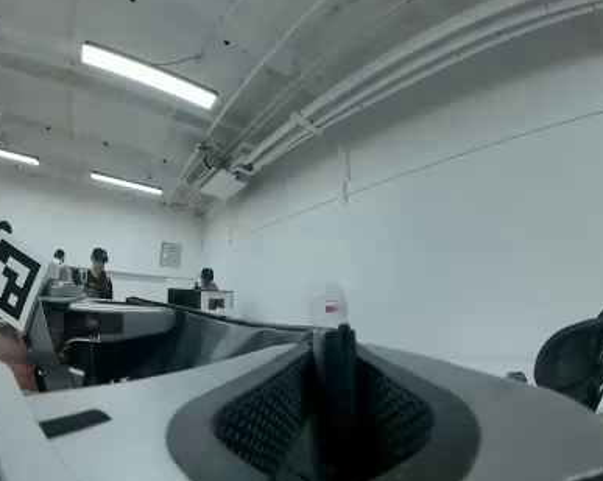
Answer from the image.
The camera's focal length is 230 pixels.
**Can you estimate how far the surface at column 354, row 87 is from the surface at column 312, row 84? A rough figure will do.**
Approximately 1.1 m.

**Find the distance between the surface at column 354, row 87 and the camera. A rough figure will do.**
Approximately 1.7 m.

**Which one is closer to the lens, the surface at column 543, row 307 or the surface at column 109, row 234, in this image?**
The surface at column 543, row 307.

